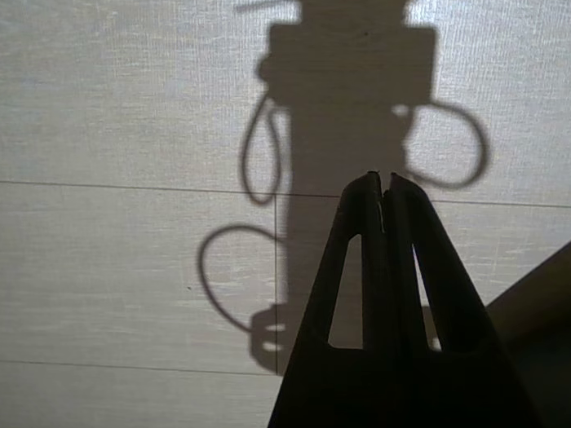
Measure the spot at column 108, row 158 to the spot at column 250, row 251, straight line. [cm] The distance separating the spot at column 108, row 158 and the spot at column 250, row 251 is roughly 14.5 centimetres.
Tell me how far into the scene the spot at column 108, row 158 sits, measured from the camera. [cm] In this image, the depth of the spot at column 108, row 158 is roughly 46.8 centimetres.
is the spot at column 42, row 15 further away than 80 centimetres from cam No
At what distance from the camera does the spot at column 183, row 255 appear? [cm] The distance from the camera to the spot at column 183, row 255 is 49.7 centimetres.
